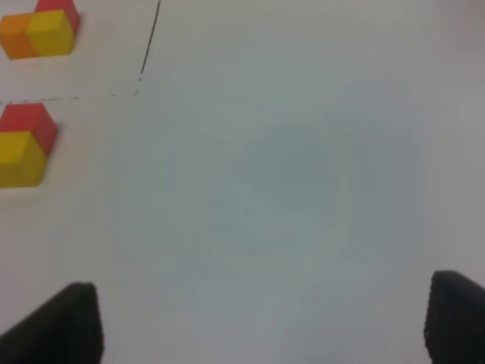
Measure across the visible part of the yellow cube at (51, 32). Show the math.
True span: about 5.2 cm
Opposite edges: (28, 35), (72, 31)
Apparent span = sqrt((72 - 28)^2 + (35 - 31)^2) = 44 px
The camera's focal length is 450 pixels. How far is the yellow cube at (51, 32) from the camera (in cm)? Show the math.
Distance from the camera = focal length * true span / apparent span = 450 * 5.2 / 44 = 53.2 cm
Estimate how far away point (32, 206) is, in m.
0.44
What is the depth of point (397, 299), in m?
0.34
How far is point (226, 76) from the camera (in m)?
0.52
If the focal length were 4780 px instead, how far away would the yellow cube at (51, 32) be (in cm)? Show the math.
Distance from the camera = focal length * true span / apparent span = 4780 * 5.2 / 44 = 564.9 cm
